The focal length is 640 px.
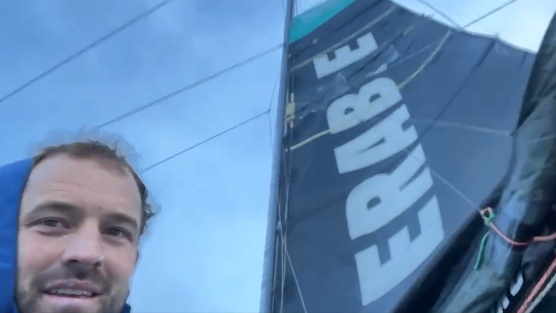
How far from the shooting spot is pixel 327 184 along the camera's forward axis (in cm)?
191

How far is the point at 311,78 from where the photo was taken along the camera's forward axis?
2176 mm

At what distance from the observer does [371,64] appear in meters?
2.12

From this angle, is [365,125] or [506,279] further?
[365,125]

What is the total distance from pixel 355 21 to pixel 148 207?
1926mm

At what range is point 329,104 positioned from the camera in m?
2.08

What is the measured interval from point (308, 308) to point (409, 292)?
1.62 feet

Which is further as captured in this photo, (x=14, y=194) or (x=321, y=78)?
(x=321, y=78)

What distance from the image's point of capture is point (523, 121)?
3.19 ft

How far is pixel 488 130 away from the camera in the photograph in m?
1.54

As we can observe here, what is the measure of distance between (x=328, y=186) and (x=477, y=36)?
0.64 meters

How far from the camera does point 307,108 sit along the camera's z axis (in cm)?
209

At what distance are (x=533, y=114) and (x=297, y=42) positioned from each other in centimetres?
147

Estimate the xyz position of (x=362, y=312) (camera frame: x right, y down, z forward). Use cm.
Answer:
(20, 38, 155)

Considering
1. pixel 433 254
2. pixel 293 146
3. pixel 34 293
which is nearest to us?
pixel 34 293

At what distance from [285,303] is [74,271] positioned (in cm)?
126

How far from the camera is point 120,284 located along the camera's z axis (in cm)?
45

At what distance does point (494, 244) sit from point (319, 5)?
1.64m

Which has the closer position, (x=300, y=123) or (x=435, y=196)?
(x=435, y=196)

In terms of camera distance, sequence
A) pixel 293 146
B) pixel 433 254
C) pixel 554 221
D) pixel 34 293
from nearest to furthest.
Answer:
pixel 34 293, pixel 554 221, pixel 433 254, pixel 293 146

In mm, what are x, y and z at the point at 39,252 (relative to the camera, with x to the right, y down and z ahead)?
(-160, 64, 428)

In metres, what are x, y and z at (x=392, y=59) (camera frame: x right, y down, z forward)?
(0.37, -0.31, 2.07)

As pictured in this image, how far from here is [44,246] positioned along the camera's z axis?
0.43m
